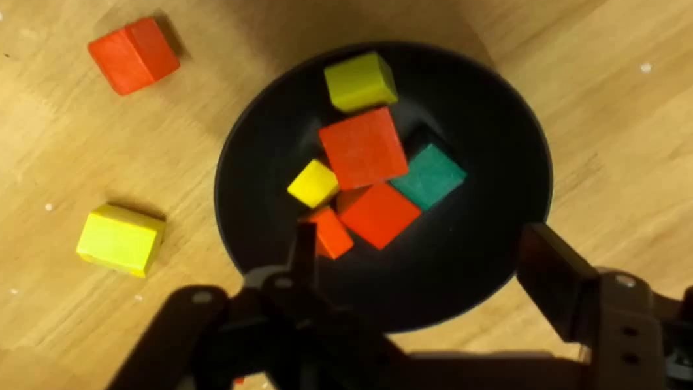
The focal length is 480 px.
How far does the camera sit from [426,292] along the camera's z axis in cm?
29.8

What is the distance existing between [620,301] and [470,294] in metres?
0.170

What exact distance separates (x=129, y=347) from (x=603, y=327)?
36.6cm

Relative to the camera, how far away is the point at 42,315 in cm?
35.4

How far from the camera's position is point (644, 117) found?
0.962 ft

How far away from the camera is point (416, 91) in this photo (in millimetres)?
275

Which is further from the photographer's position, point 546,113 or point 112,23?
point 546,113

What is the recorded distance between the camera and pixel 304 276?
0.123 metres

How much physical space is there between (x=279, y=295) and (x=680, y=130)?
29.5cm

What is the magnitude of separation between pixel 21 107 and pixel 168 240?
11.6 centimetres

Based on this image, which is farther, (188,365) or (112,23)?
(112,23)

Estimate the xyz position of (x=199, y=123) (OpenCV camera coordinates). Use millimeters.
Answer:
(-88, -43, 287)

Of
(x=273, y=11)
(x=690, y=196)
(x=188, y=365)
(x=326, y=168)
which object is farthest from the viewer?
(x=690, y=196)

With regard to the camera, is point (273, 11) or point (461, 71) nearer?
point (461, 71)

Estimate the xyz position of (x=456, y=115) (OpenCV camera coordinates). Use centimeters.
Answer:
(6.3, -4.5, 27.8)

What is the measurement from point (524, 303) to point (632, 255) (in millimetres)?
81

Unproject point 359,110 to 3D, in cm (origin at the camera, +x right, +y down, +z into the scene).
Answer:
(0.7, -4.5, 25.8)

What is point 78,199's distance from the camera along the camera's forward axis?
1.012 feet

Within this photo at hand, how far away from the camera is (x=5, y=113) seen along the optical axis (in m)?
0.281

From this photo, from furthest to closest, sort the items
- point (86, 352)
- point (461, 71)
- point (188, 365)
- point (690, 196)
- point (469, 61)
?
point (86, 352), point (690, 196), point (461, 71), point (469, 61), point (188, 365)

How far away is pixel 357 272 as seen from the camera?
0.318 meters

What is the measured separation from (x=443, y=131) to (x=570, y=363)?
0.683 ft

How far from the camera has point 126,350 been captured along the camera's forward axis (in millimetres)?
373
